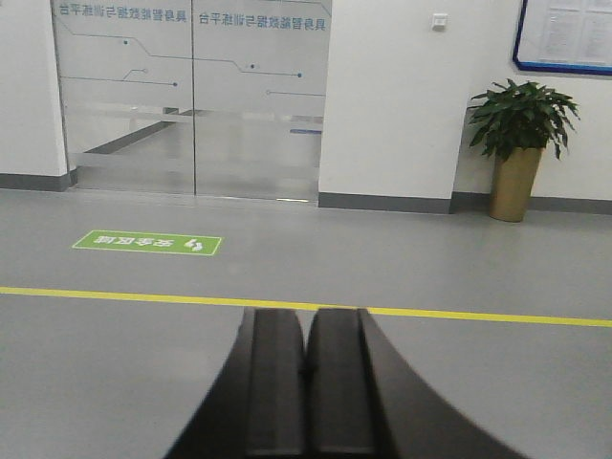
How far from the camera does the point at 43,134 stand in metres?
3.258

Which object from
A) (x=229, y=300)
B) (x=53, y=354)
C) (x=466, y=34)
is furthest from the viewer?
(x=466, y=34)

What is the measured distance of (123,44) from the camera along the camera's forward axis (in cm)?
313.1

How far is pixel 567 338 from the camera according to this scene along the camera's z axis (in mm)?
1850

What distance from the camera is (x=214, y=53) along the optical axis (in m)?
3.128

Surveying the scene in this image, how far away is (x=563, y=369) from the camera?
1.659 metres

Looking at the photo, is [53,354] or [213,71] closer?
[53,354]

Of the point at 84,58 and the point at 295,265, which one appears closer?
the point at 295,265

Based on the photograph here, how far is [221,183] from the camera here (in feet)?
11.053

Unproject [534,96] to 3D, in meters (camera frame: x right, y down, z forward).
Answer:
(1.414, -0.739, 2.953)

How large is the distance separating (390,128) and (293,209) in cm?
86.4

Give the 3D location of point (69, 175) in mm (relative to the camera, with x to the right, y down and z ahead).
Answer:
(-1711, -280, 3393)

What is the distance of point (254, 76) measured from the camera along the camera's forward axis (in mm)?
3163

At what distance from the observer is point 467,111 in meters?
3.235

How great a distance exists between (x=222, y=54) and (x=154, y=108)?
600 millimetres

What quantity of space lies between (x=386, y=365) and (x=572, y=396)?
1.754 m

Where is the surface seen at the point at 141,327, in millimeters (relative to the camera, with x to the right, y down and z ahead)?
(-625, 426, 1771)

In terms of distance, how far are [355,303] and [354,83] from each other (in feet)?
5.464

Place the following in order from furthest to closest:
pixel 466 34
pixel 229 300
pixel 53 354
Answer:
pixel 466 34 → pixel 229 300 → pixel 53 354

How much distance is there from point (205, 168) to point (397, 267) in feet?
5.347

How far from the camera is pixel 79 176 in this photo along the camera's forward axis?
11.161ft

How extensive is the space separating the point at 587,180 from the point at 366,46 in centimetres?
189.5

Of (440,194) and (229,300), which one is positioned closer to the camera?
(229,300)
